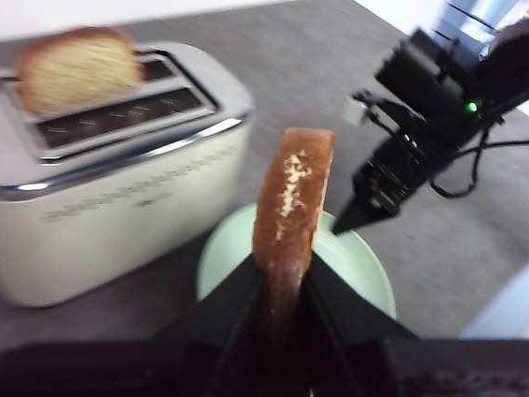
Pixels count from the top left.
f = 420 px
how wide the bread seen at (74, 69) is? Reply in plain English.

About 6.2 centimetres.

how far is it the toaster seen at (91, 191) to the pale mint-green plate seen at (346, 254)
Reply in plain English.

They're about 29.7 centimetres apart.

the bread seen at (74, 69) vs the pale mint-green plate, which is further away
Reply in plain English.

The pale mint-green plate.

